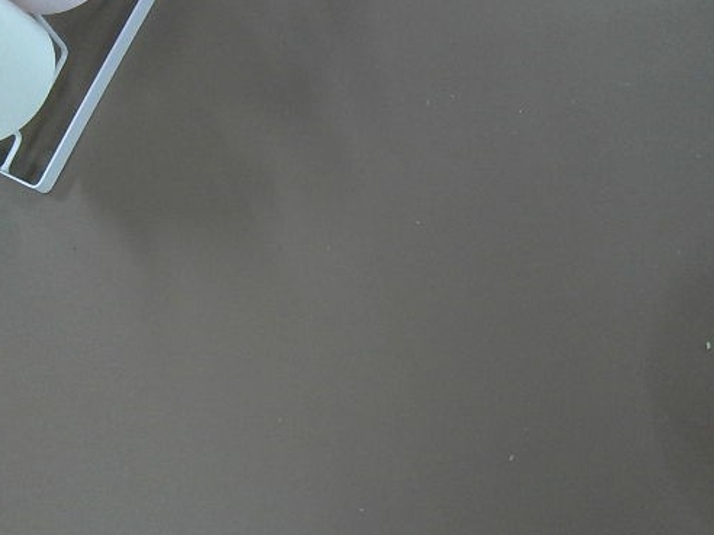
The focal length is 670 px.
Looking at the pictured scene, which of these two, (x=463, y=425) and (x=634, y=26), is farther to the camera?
(x=634, y=26)

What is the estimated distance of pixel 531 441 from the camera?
386mm

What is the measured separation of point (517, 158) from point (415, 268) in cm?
8.9

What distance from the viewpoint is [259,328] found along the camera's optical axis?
394 millimetres

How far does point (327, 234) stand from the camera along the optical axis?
400mm

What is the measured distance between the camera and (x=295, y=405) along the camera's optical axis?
0.389 meters

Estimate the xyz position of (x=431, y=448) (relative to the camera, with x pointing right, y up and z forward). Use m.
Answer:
(0.042, -0.103, 0.385)

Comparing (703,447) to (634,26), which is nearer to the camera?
(703,447)

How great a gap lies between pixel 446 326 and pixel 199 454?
0.526 feet

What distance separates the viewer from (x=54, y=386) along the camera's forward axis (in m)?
0.391

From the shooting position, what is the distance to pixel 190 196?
0.403 meters

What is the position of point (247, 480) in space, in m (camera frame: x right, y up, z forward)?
(-0.063, -0.122, 0.384)

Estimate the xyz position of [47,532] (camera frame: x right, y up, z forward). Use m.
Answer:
(-0.178, -0.153, 0.381)

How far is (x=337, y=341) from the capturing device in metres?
0.393

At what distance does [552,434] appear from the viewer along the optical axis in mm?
386

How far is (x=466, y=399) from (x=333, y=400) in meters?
0.076

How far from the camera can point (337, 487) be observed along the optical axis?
38.3 centimetres

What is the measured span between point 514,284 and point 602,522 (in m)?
0.141

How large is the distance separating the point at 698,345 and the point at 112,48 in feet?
1.279

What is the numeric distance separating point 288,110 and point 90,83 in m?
0.123
